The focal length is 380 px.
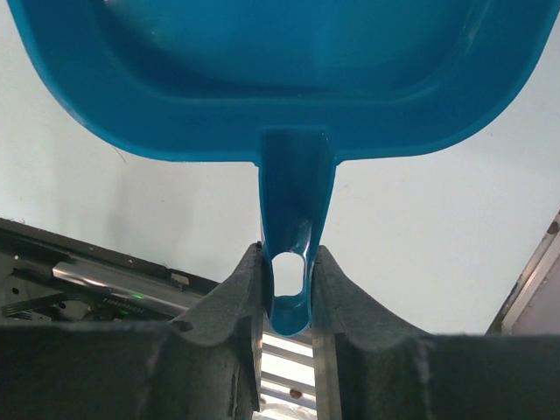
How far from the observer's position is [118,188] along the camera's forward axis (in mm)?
269

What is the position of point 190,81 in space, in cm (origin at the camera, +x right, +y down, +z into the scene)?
(-2.6, -3.7, 11.1)

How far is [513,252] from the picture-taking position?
0.237m

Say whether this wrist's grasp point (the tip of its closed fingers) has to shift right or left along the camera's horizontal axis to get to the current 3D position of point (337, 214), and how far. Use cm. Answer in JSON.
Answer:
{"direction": "right", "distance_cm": 3.4}

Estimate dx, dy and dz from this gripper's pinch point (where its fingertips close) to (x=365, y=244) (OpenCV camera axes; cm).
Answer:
(5.4, 0.6, 10.4)

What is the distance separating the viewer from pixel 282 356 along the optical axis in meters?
0.301

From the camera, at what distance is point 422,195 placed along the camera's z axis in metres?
0.233

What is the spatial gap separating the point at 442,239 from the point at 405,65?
0.531 ft

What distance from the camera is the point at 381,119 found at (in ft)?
0.353

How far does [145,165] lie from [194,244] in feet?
0.213

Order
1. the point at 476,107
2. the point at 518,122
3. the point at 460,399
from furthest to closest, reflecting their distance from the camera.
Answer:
the point at 518,122, the point at 476,107, the point at 460,399

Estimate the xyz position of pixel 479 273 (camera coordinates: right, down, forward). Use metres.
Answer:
(0.134, 0.043, 0.247)

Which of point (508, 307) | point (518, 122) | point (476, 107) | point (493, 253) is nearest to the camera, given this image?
point (476, 107)

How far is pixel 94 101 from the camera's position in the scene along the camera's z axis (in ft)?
0.305

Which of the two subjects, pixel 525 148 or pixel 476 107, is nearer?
pixel 476 107

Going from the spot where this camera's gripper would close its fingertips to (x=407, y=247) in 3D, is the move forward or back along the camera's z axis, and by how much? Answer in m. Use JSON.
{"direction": "forward", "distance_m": 0.099}

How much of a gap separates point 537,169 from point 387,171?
87 mm

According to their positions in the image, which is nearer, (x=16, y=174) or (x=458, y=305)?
(x=458, y=305)

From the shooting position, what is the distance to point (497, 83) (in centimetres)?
9.5

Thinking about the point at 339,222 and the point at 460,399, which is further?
the point at 339,222

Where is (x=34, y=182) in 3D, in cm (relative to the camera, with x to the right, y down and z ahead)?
(-17.9, -2.0, 27.9)

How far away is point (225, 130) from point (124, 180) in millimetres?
187

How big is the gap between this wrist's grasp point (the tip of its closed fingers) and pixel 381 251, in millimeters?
123

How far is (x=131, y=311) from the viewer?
0.305m

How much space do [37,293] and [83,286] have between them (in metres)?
0.041

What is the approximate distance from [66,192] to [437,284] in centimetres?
27.2

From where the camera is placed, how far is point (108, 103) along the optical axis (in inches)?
3.79
